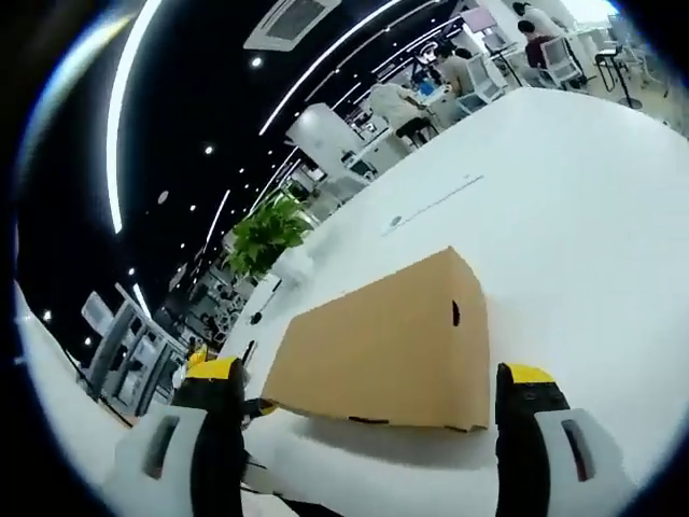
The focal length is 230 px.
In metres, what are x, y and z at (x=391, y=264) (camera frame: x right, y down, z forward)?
(0.058, 0.004, 0.451)

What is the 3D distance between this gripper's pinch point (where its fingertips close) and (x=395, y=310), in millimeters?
71

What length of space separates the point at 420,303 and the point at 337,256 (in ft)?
1.840

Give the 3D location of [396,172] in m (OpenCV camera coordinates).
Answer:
(0.146, -0.381, 0.907)

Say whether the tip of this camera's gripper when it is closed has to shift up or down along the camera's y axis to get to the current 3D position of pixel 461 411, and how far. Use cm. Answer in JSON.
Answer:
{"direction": "down", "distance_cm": 3.7}

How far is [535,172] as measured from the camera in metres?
0.281

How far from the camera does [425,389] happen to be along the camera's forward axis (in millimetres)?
120

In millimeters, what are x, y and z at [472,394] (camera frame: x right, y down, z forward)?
(77, 93, 127)

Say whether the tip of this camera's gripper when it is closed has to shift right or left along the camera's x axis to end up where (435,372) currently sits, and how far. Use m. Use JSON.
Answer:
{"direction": "right", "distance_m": 0.034}

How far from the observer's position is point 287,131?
4732 mm

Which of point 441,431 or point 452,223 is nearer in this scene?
point 441,431

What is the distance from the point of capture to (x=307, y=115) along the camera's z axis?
4575 millimetres

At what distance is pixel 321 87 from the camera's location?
408.2cm

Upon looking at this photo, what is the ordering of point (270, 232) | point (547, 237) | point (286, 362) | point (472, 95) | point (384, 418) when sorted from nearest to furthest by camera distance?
1. point (384, 418)
2. point (547, 237)
3. point (286, 362)
4. point (270, 232)
5. point (472, 95)

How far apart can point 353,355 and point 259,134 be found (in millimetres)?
4821

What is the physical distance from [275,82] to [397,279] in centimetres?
394.9

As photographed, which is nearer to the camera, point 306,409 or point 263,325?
point 306,409

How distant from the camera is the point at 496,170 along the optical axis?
37.5 centimetres

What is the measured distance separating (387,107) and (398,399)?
274.2cm

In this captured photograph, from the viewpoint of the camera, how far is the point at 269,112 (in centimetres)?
330.8

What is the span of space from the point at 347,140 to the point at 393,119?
3.203 meters

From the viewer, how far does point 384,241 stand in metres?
0.541

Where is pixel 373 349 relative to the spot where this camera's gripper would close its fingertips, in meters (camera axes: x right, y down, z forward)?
(-0.002, 0.018, 0.054)

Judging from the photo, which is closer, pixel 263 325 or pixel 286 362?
pixel 286 362

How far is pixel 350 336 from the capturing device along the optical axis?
21.8 cm

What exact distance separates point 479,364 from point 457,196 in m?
0.367

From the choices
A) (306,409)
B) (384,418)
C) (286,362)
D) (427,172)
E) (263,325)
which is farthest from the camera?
(263,325)
